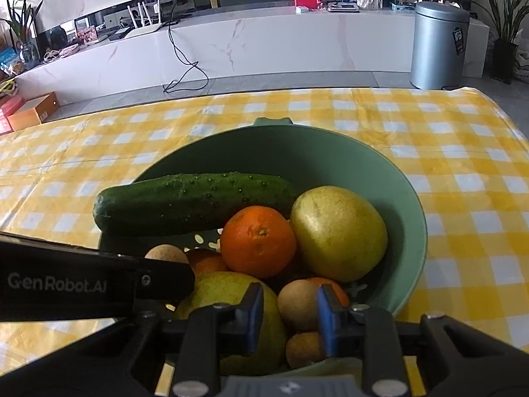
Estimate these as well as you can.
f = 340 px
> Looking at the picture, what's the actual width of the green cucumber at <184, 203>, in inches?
1.4 in
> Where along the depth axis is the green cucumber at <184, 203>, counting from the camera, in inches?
7.9 in
